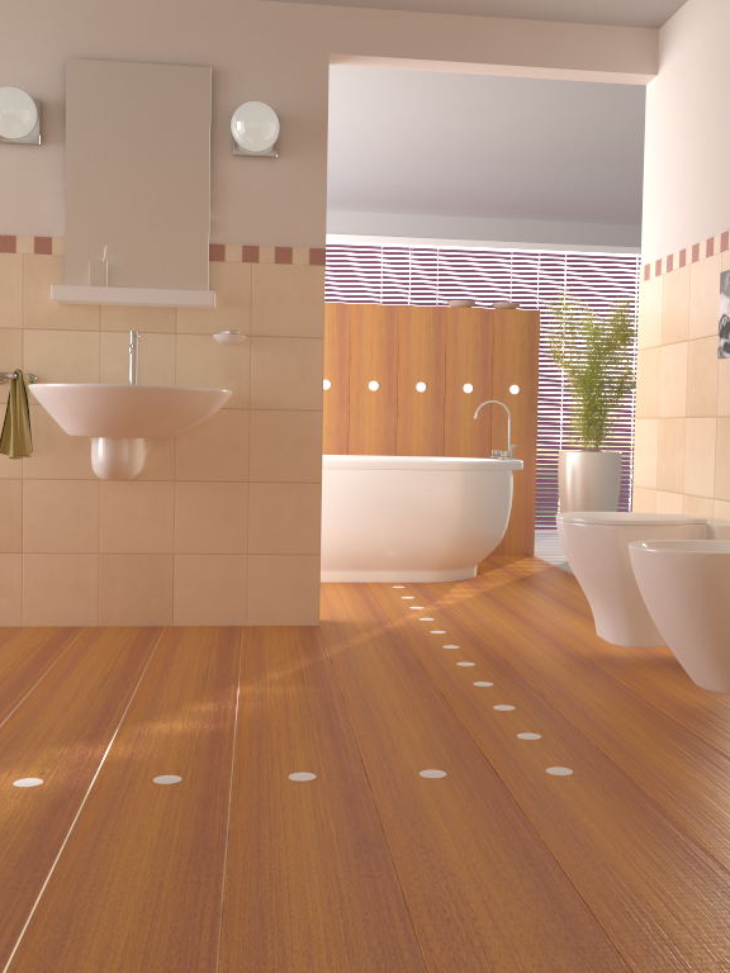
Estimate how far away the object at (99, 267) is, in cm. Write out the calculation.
Endpoints: (105, 244), (105, 286)
Actual span ≈ 14.9 cm
Span in the image = 286 - 244 = 42 px
Focal length ≈ 1120 px
Distance = focal length · actual span / span in the image = 1120 · 14.9 / 42 = 397.3 cm
